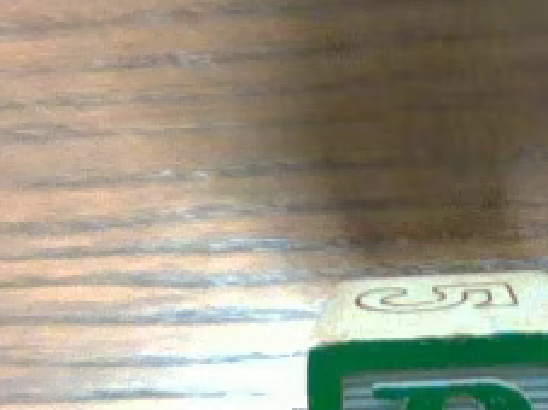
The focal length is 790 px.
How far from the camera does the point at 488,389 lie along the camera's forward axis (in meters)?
0.077

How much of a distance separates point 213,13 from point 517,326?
8.3 cm

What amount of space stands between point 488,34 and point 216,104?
0.049m

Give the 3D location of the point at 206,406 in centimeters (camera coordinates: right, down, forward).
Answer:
(-1.1, 3.6, 14.7)

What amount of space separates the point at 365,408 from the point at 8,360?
3.62 inches

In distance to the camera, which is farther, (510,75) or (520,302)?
(510,75)

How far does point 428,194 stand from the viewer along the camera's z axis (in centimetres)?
13.6

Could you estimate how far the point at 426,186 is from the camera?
0.445ft

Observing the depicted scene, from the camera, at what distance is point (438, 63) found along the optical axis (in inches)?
5.23

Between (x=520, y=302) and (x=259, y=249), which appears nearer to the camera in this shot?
(x=520, y=302)

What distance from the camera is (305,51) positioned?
0.449 ft

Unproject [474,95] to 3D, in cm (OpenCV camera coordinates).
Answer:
(3.5, -1.9, 13.2)

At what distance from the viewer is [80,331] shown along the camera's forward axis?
0.150 meters

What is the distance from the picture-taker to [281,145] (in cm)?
13.9

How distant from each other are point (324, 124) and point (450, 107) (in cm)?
2.2

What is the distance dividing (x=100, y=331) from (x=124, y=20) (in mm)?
55

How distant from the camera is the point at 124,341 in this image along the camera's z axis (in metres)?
0.148

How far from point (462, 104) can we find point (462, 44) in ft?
0.034

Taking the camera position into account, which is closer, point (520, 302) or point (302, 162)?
point (520, 302)

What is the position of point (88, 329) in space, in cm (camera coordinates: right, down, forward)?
(-3.2, 2.2, 14.9)

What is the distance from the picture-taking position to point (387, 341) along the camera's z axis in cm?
7.9
